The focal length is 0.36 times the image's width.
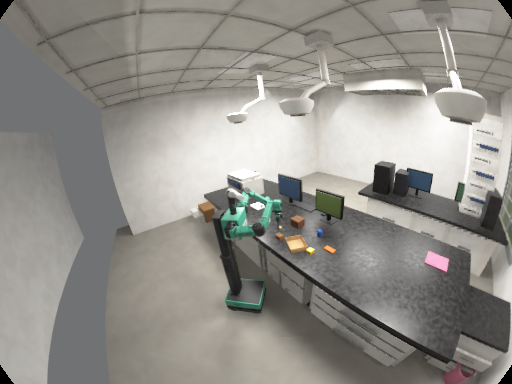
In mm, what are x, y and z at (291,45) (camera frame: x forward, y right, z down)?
(2006, 496, -2046)

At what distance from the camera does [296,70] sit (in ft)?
10.97

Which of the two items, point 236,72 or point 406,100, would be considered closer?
point 236,72

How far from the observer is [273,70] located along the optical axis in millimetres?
3294

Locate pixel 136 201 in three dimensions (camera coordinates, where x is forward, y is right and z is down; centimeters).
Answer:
(387.6, -289.9, 23.0)

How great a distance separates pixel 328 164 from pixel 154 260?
6.39 metres

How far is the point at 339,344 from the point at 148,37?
372.3 cm

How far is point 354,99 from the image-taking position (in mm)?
4866

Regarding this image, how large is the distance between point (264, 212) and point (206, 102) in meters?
3.89

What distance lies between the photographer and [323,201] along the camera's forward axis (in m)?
2.22

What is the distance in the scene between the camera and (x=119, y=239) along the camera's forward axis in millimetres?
3792

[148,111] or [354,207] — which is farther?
[354,207]

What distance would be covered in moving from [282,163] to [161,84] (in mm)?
4371

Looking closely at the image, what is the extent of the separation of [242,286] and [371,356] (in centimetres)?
177.4

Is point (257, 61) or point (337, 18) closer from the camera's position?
point (337, 18)

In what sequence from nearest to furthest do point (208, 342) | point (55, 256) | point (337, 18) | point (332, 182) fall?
1. point (337, 18)
2. point (208, 342)
3. point (55, 256)
4. point (332, 182)

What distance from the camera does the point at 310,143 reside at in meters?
6.64

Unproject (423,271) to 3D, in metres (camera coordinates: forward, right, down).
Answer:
(1.122, 1.564, 0.742)

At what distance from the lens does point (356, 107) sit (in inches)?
193.68

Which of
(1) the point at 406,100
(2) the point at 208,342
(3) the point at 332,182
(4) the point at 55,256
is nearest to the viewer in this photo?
(2) the point at 208,342

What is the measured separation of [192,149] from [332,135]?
4761 mm

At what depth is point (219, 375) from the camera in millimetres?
1194

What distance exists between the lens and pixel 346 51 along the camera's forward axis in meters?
2.07
